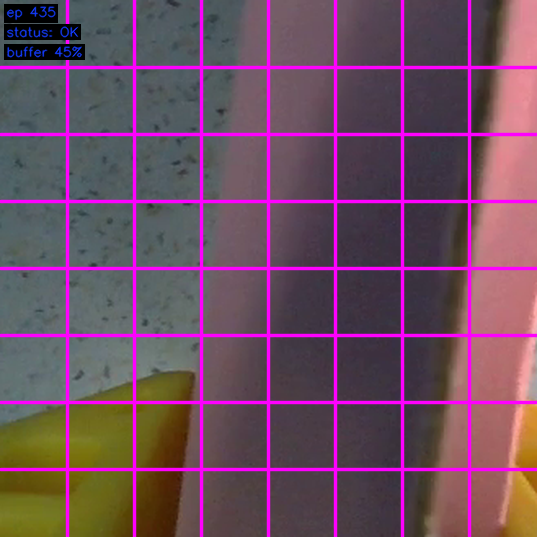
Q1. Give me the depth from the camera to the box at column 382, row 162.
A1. approximately 0.057 meters

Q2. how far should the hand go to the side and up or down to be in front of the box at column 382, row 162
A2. 0.006 meters right, 0.048 meters up

